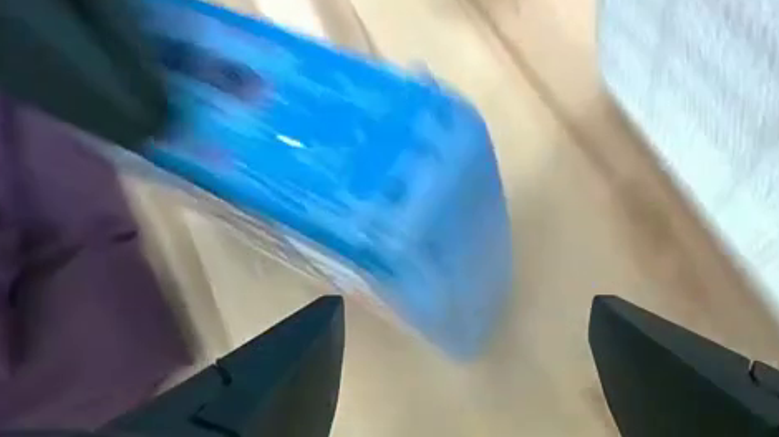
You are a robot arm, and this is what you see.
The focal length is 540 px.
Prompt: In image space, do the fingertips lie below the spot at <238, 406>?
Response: No.

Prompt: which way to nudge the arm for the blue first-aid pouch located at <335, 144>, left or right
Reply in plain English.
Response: With respect to the fingers, the blue first-aid pouch located at <335, 144> is located on the left.

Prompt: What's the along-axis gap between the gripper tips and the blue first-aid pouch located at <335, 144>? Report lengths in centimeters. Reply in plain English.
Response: The approach depth from the fingertips to the blue first-aid pouch located at <335, 144> is about 1.6 centimeters.

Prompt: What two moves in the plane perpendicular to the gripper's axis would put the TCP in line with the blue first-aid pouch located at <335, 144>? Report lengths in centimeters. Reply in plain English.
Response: Aligning the claw with the blue first-aid pouch located at <335, 144> in the end effector's frame takes 3.1 centimeters to the left and 3.4 centimeters up.

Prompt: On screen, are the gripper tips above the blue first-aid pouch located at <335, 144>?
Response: No.

